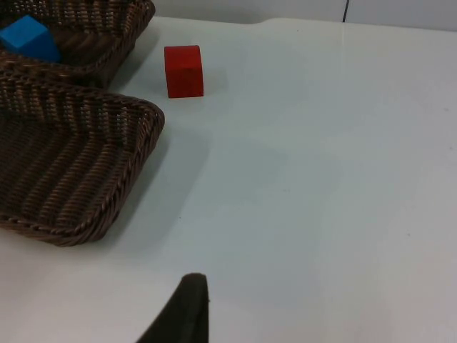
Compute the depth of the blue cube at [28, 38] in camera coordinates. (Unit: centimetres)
It's 56.8 centimetres away.
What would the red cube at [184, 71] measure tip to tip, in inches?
close to 2.6 inches
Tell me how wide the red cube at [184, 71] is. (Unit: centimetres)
4.8 centimetres
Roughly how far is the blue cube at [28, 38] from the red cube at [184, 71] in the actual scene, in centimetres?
roughly 20.5 centimetres
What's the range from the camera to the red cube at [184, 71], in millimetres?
Depth: 564 millimetres.
